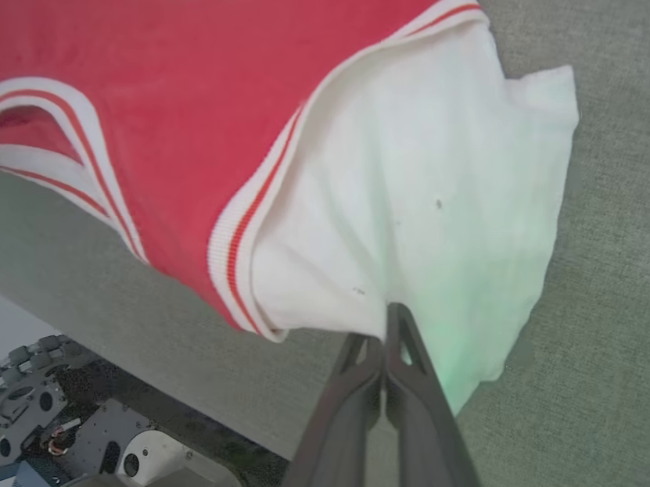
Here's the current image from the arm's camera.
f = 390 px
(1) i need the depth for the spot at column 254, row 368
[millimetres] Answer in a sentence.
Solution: Its depth is about 203 millimetres.
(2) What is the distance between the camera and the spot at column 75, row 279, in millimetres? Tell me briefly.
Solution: 253 millimetres from the camera.
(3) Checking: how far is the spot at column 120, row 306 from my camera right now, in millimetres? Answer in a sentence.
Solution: It's about 241 millimetres away.
